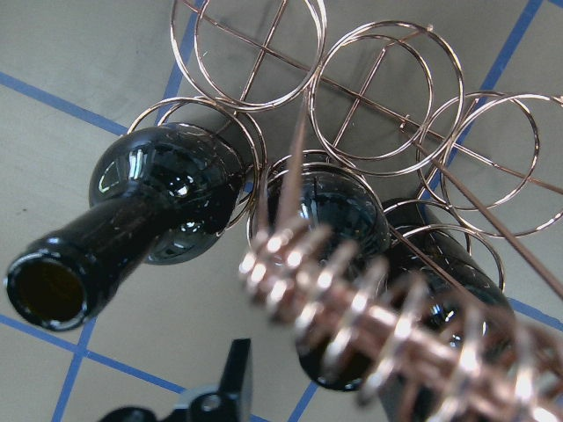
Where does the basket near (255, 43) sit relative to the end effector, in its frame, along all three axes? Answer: left 0.035 metres, up 0.178 metres, forward 0.185 metres
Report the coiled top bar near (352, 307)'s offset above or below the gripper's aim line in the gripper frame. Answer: up 0.038 metres
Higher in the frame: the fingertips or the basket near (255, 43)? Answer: the basket near (255, 43)
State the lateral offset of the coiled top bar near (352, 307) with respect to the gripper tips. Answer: right 0.006 metres
